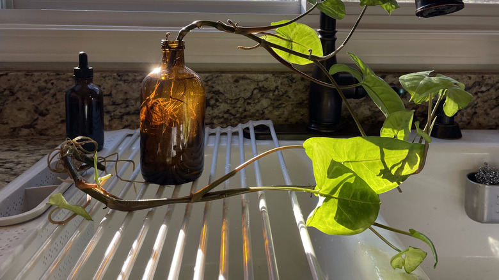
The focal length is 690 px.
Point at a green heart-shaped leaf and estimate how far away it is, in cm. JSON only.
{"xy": [295, 41], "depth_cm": 85.6}
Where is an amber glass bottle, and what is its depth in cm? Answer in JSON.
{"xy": [172, 121], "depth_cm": 87.4}
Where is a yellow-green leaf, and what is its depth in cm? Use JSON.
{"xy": [67, 206], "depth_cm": 73.2}
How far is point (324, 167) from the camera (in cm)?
67.1
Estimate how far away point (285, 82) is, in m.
1.268
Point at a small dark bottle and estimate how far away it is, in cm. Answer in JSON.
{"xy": [85, 107], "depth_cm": 102.2}
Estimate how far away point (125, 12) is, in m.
1.309
